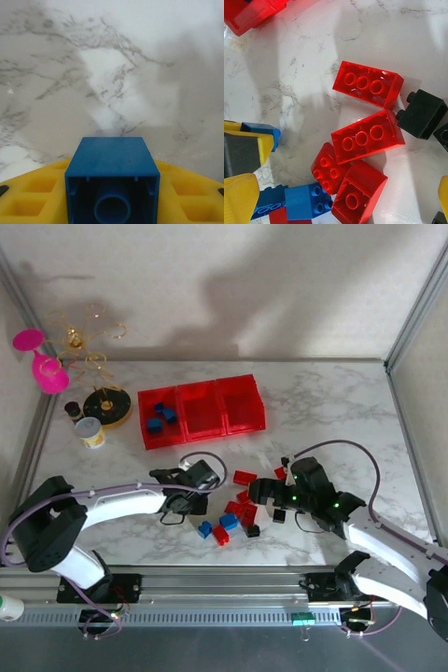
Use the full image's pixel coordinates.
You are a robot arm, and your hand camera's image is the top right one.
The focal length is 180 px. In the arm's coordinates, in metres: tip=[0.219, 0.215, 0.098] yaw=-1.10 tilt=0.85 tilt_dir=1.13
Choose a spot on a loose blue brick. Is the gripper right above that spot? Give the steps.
Loose blue brick: at (305, 201)
Going straight down, the gripper lands at: (404, 170)
Offset right in the image ~ -0.089 m
Offset up in the image ~ -0.032 m
Image right, in the arm's axes = (cos(yaw), sin(yaw)) = (cos(-1.10), sin(-1.10)) = (0.454, -0.891)
Image up, in the arm's axes = (-sin(yaw), cos(yaw)) = (0.891, 0.454)
Move = offset right * image right + offset up * image up = -0.089 * (0.454, -0.891) + (-0.032) * (0.891, 0.454) = (-0.069, 0.065) m
Target = tip + move = (0.219, 0.215) + (-0.069, 0.065) = (0.150, 0.280) m
Distance to move = sqrt((-0.069)**2 + 0.065**2) = 0.095 m
Lined up (within 0.02 m)? 0.095 >= 0.02, so no
